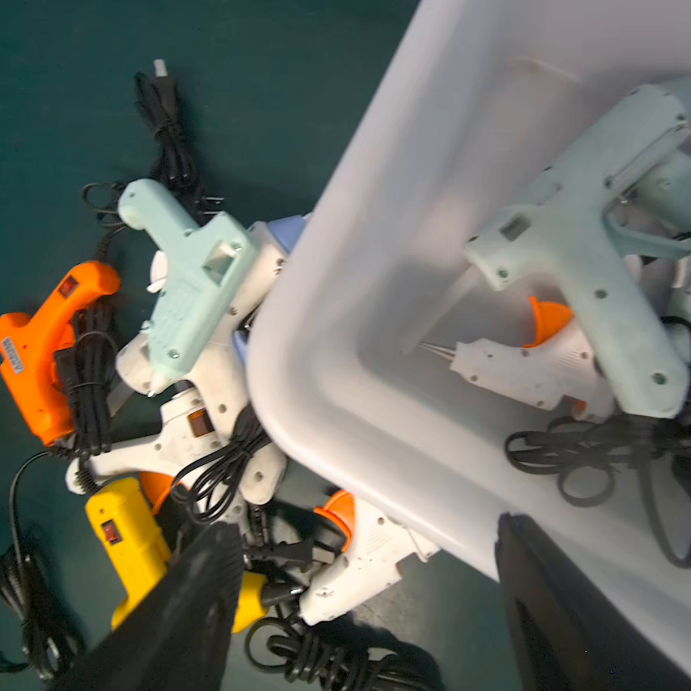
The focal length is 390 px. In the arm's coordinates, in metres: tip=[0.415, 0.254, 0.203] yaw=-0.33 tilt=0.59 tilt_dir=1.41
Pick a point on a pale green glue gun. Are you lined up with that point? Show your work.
Pale green glue gun: pixel (587, 269)
Going straight down, the gripper lands at: (390, 486)
Offset right in the image ≈ 0.109 m
Offset up in the image ≈ 0.101 m
Image right, in the arm's axes = (cos(yaw), sin(yaw)) = (cos(-0.33), sin(-0.33)) = (0.946, -0.324)
Image up, in the arm's axes = (-sin(yaw), cos(yaw)) = (0.324, 0.946)
Move = offset right × image right + offset up × image up = 0.109 × (0.946, -0.324) + 0.101 × (0.324, 0.946) = (0.136, 0.060) m
New position = tip + move = (0.415, 0.254) + (0.136, 0.060) = (0.551, 0.314) m
Length of the move = √(0.136² + 0.060²) = 0.149 m
Lined up (within 0.02 m)? 0.149 ≥ 0.02, so no
